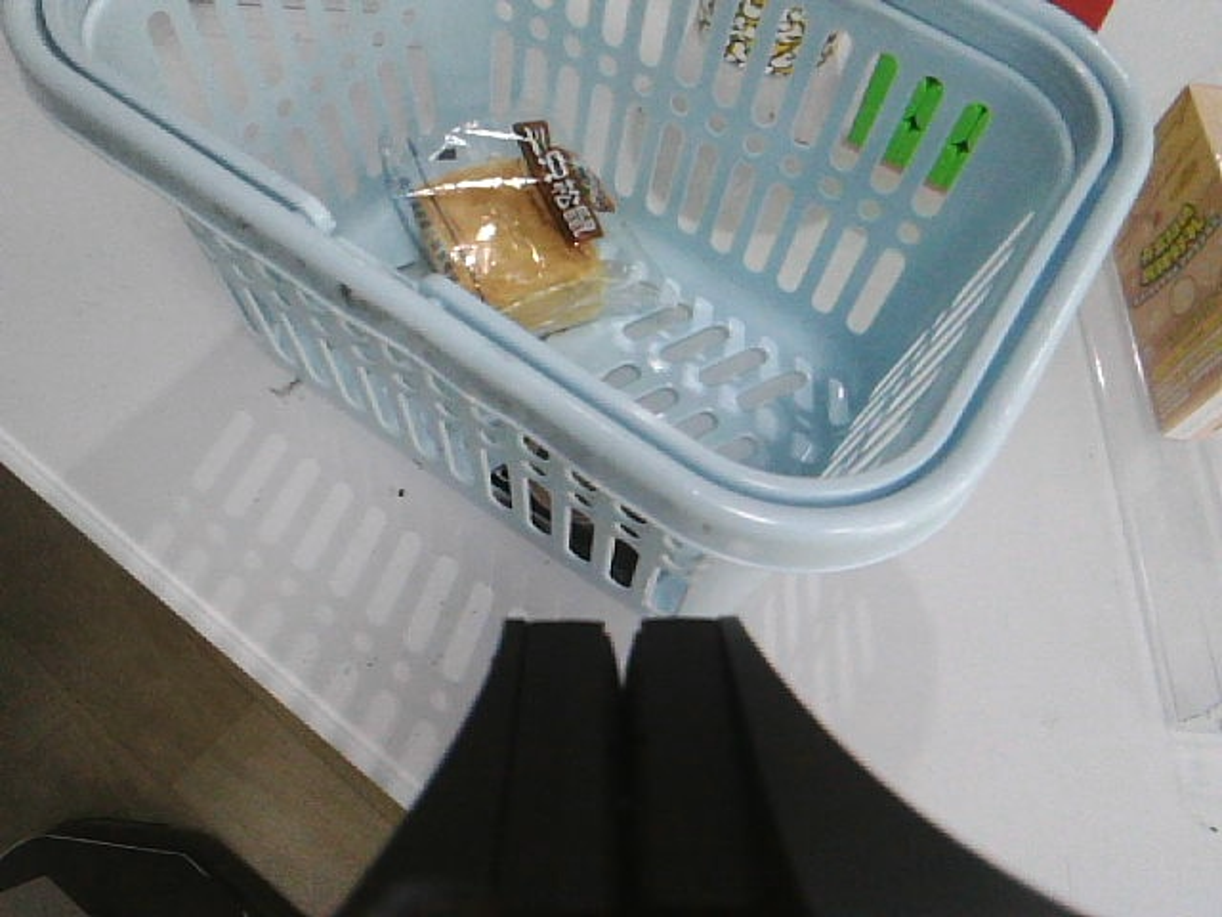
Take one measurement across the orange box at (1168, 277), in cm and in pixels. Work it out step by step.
Actual size: about 16.6 cm
Edges: (1168, 109), (1168, 436)
Size in pixels = 436 - 109 = 327 px
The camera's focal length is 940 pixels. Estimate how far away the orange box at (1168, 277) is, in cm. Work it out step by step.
Distance = focal length * actual size / size in pixels = 940 * 16.6 / 327 = 47.7 cm
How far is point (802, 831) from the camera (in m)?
0.070
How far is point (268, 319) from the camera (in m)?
0.381
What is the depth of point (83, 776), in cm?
106.5
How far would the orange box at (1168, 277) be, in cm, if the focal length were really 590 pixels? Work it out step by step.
Distance = focal length * actual size / size in pixels = 590 * 16.6 / 327 = 30.0 cm
